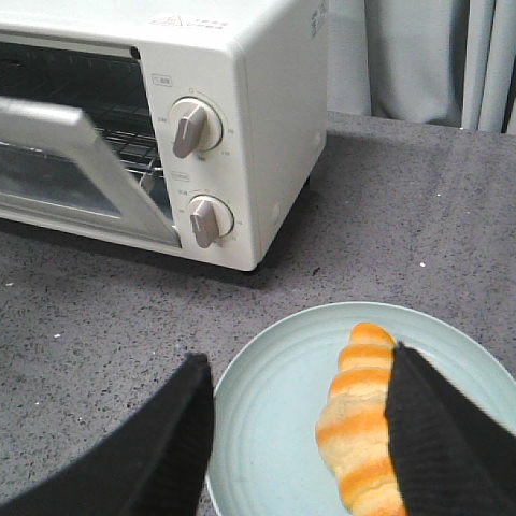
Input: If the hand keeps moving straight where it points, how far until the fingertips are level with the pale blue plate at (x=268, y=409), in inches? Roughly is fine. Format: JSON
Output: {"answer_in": 7}
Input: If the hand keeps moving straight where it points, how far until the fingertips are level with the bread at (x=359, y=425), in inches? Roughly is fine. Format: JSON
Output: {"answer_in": 6}
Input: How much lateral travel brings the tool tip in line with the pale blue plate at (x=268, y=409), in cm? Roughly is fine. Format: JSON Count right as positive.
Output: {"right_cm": -2}
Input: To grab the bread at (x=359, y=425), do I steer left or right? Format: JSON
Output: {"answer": "right"}
